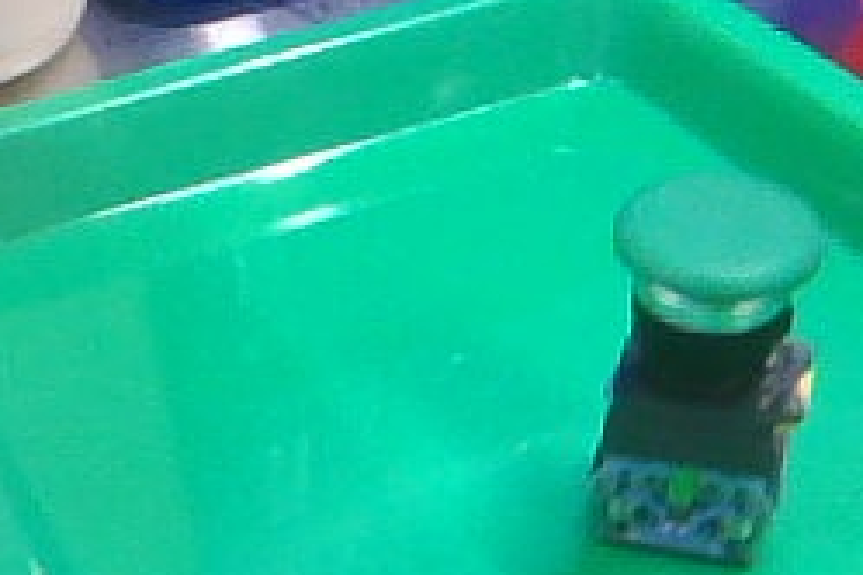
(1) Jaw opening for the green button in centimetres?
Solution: Edge to edge, the green button spans 3.5cm.
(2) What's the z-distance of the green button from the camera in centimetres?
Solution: The green button lies at roughly 30.6cm from the camera.
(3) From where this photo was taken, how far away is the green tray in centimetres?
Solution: From where the picture was taken, the green tray is about 42.1cm away.
